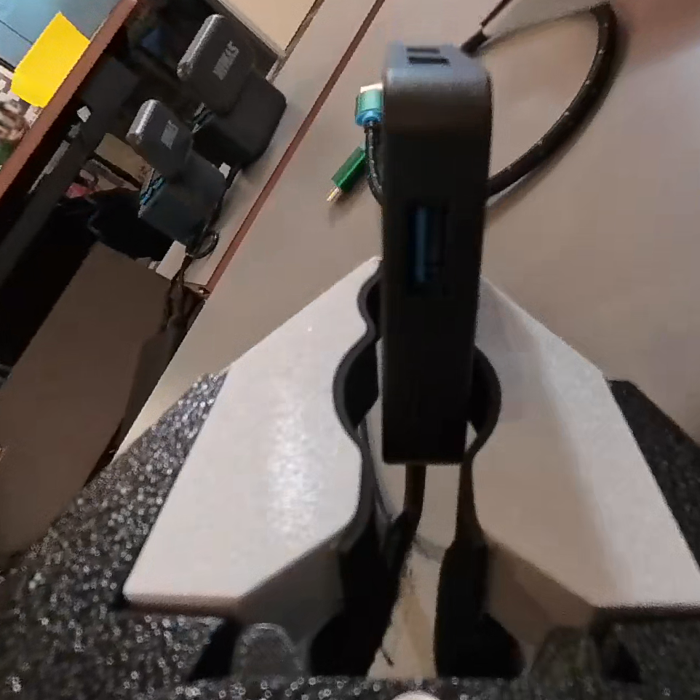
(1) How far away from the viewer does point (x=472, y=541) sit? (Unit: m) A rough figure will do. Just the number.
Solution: 0.07
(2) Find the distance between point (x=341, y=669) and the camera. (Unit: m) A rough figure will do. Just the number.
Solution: 0.17
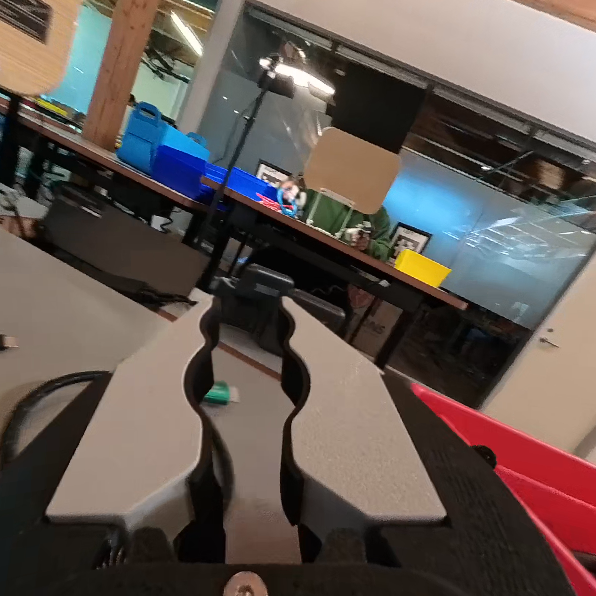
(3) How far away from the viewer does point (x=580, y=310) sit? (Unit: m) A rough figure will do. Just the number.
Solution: 3.72
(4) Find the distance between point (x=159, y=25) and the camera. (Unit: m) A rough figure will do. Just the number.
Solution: 3.87
